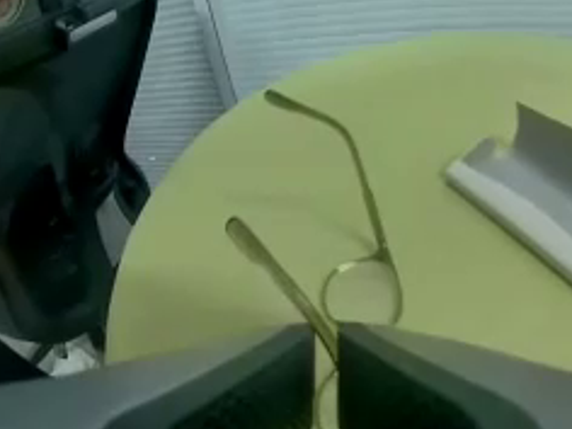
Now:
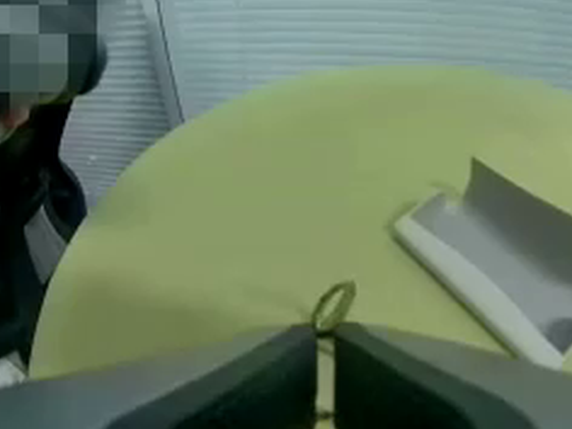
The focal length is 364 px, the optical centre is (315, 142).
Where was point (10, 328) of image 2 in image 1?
[83, 311]
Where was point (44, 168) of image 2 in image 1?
[112, 160]
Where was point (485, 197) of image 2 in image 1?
[533, 142]
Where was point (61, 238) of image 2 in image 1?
[129, 223]
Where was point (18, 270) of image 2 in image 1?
[90, 255]
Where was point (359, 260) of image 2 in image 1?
[408, 209]
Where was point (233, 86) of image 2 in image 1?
[284, 71]
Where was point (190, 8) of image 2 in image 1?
[237, 1]
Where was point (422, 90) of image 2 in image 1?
[467, 57]
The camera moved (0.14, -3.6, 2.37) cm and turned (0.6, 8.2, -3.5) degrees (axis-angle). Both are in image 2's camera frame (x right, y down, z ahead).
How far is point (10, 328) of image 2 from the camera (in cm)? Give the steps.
In image 1: (83, 311)
Lens distortion: too large to triangulate
Depth ≈ 50.2 cm
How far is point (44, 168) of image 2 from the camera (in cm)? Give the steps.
In image 1: (112, 160)
Lens distortion: too large to triangulate
Depth ≈ 58.9 cm
